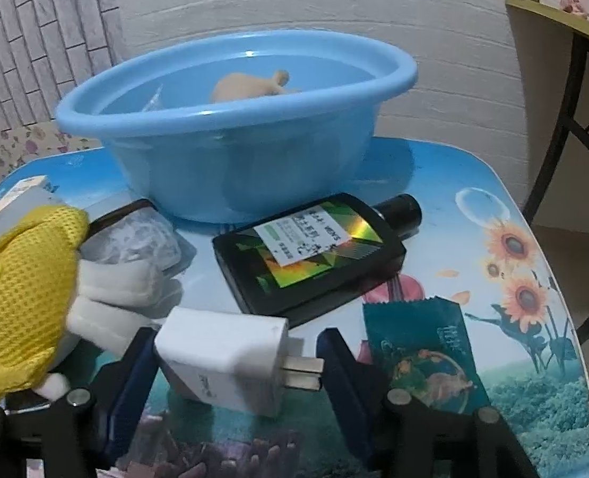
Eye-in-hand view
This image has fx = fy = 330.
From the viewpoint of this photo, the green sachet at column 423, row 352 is 13.4 centimetres away.
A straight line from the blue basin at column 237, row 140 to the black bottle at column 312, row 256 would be 6.5 centimetres long.
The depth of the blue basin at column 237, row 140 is 13.9 centimetres.
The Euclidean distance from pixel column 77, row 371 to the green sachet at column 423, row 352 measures 17.0 centimetres.
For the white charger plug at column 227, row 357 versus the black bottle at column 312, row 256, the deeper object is the black bottle.
